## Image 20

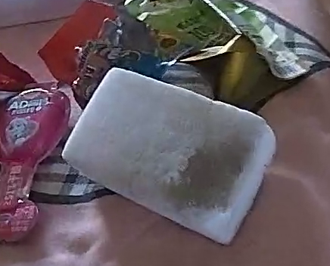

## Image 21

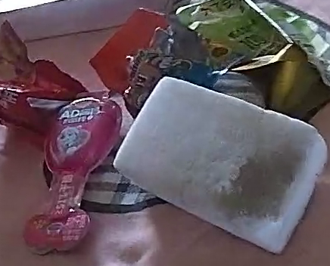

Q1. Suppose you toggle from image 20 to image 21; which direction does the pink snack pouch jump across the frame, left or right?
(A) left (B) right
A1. (B) right

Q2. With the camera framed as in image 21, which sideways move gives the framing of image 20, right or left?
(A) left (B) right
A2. (B) right

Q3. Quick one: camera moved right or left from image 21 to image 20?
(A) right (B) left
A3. (A) right

